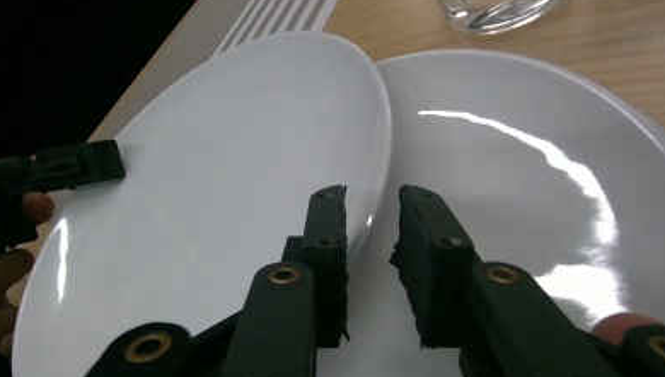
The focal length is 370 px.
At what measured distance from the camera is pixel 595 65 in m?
0.143

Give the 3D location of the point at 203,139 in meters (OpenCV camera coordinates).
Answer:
(-0.077, -0.029, 0.223)

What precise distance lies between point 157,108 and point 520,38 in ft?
0.678

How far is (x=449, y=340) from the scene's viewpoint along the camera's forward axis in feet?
0.245

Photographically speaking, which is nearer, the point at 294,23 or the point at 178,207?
the point at 178,207

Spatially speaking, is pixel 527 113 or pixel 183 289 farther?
pixel 183 289

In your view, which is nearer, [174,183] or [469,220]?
[469,220]

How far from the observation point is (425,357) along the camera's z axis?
0.368ft

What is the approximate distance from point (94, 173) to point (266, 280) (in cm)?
19.5

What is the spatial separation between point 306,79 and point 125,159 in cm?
12.2

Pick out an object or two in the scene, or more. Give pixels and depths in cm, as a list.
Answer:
- bottom plate (527, 178): 12.4 cm

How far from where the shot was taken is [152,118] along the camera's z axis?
0.232m

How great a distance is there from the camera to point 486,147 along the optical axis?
139 mm

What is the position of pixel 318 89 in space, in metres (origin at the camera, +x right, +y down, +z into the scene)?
(-0.007, -0.051, 0.191)

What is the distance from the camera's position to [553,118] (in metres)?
0.119

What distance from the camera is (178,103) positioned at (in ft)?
0.756

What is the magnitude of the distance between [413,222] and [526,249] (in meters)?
0.055

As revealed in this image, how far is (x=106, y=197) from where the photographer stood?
215mm
